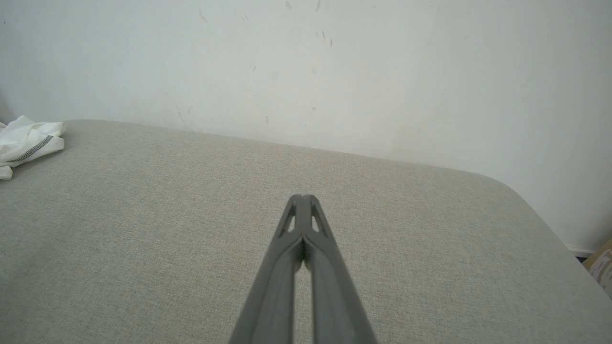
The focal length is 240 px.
Which is closer: the spot at [289, 98], the spot at [265, 220]? Answer: spot at [265, 220]
Looking at this photo, what's the depth of the spot at [53, 272], in centimetres? Answer: 23.4
Which of the spot at [399, 144] and the spot at [78, 240] is at the greater distance from the camera? Answer: spot at [399, 144]
Tell me the distance from the camera to the spot at [522, 319]. In centimetres, please. Answer: 22.8
Looking at this photo, what's the depth of the spot at [474, 112], in centimetres? Answer: 54.7
What is the distance between the spot at [265, 220] and the spot at [399, 144], measured point to point, in centimetres? Answer: 46.7
